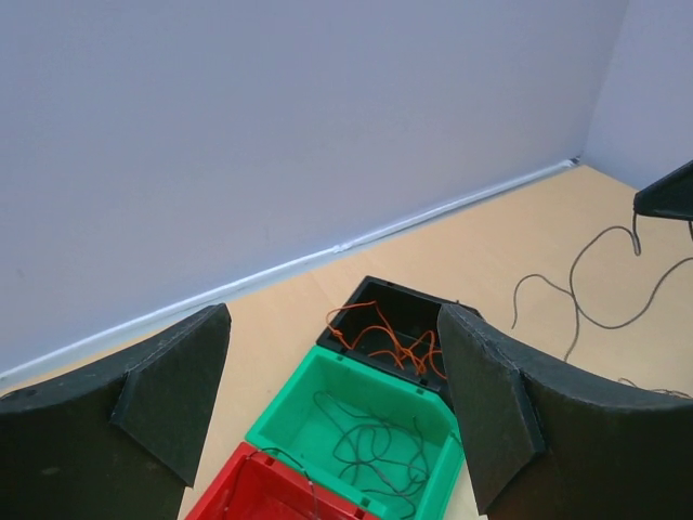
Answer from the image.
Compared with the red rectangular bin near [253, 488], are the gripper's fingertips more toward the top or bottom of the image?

top

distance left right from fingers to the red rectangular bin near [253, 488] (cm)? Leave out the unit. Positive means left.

+8.2

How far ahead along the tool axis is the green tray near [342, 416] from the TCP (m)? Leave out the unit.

0.082

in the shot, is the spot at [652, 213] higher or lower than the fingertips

higher

